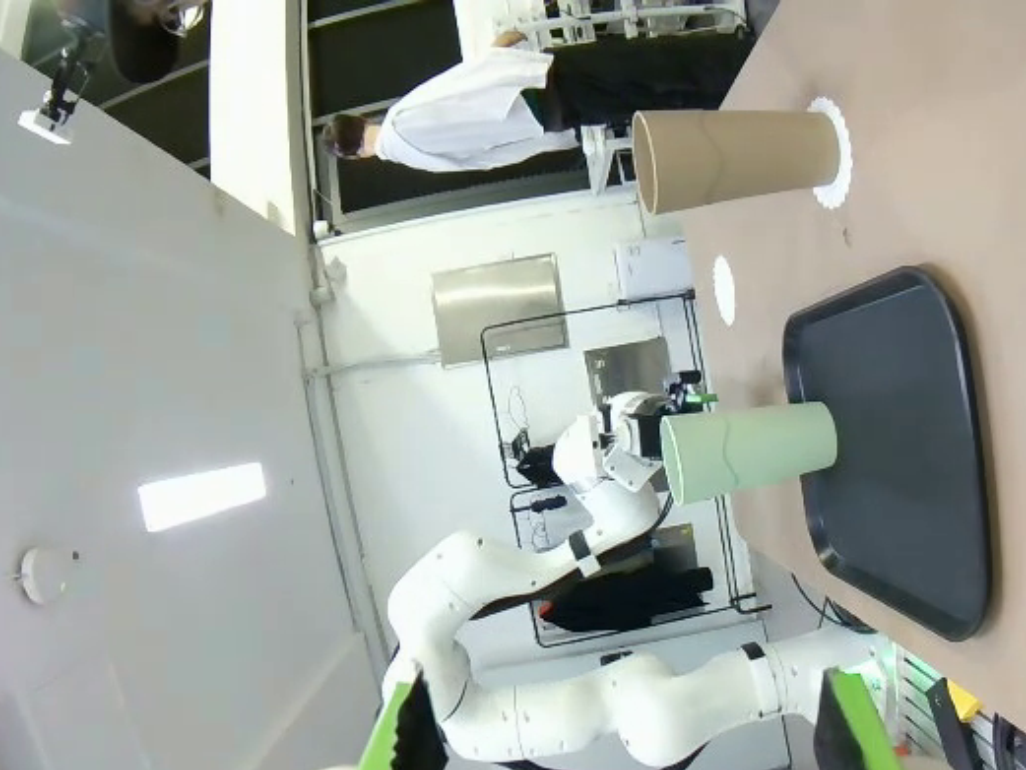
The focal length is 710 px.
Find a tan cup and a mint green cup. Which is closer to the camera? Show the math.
Tan cup: pixel (698, 158), depth ≈ 48.8 cm
Mint green cup: pixel (723, 451), depth ≈ 63.3 cm
Comparison: 48.8 < 63.3
Closer to the camera: tan cup
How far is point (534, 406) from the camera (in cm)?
423.9
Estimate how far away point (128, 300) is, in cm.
216.3
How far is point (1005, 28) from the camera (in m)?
0.275
